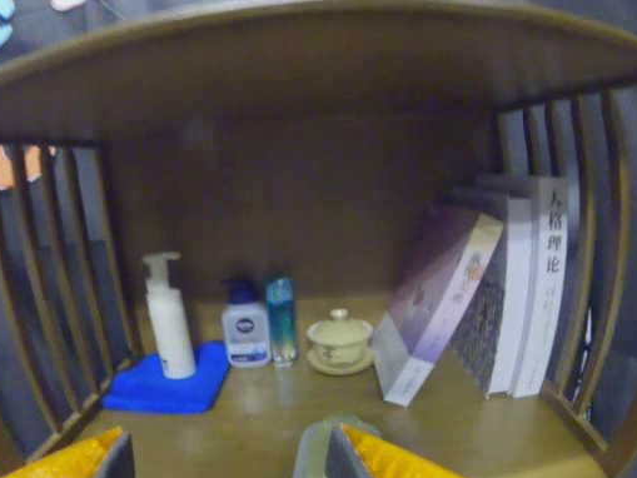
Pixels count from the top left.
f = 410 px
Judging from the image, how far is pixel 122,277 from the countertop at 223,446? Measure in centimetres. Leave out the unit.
31.3
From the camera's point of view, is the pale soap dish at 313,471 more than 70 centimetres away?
No.
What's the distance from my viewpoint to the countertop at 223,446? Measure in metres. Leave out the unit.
0.349
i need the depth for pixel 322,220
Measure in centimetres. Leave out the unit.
54.4
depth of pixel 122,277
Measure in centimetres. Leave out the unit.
52.7
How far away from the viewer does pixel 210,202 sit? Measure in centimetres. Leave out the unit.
53.1
